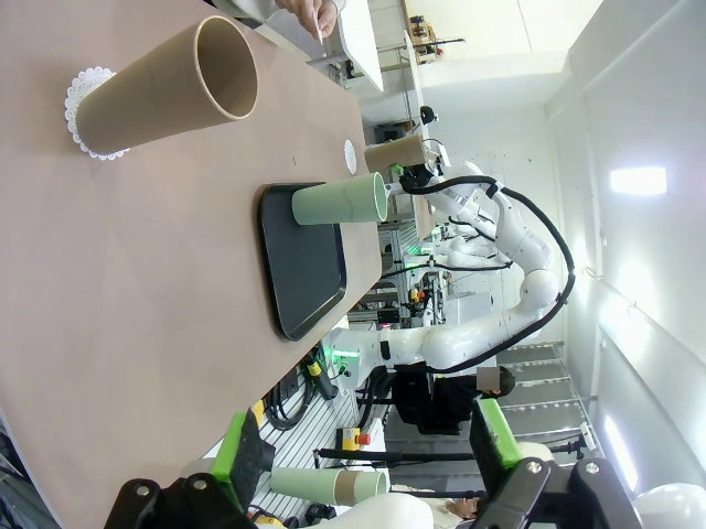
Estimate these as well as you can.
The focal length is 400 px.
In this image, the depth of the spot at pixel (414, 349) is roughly 114.3 cm.
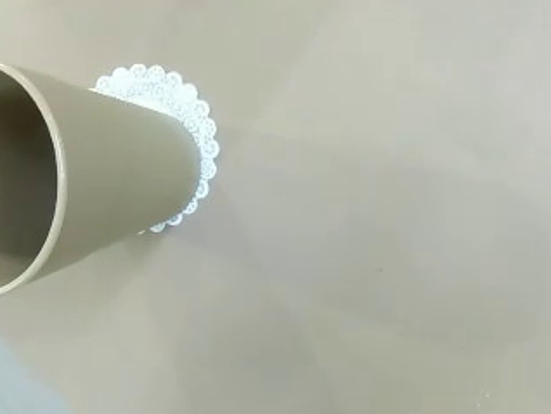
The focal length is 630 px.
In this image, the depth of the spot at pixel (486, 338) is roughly 31.9 cm.
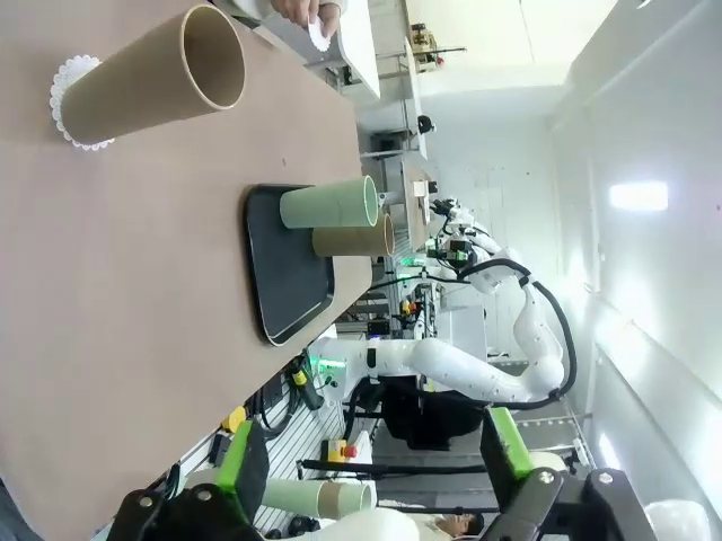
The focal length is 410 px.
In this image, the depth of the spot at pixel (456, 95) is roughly 392.9 cm.
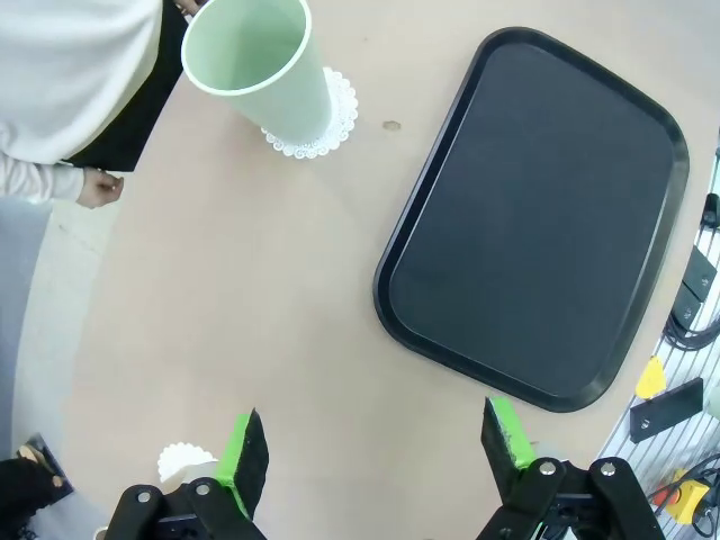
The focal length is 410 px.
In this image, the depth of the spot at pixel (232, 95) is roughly 21.4 cm.
